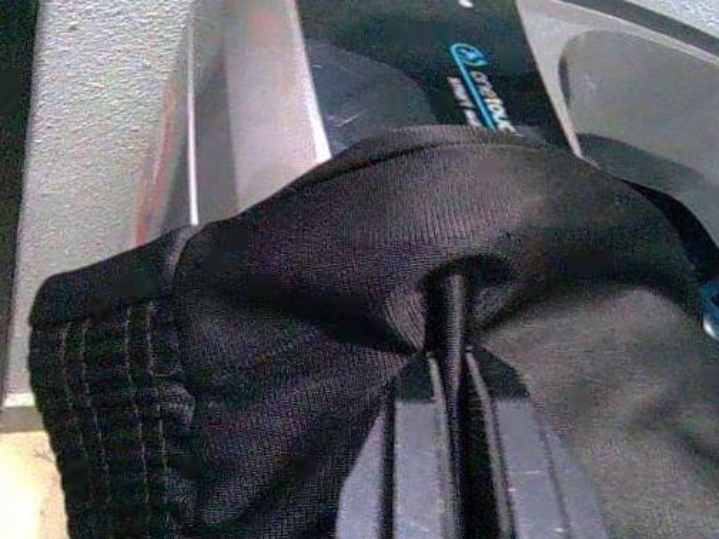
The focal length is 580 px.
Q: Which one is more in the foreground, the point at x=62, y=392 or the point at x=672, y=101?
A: point at x=62, y=392
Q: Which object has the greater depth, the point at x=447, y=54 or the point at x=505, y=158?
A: point at x=447, y=54
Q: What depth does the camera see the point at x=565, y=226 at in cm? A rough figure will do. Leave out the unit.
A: 12
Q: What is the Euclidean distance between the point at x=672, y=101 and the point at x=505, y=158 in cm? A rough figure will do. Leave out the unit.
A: 25
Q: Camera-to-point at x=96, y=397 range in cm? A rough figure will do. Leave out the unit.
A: 14
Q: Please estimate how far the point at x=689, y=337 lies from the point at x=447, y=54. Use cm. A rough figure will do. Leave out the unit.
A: 11
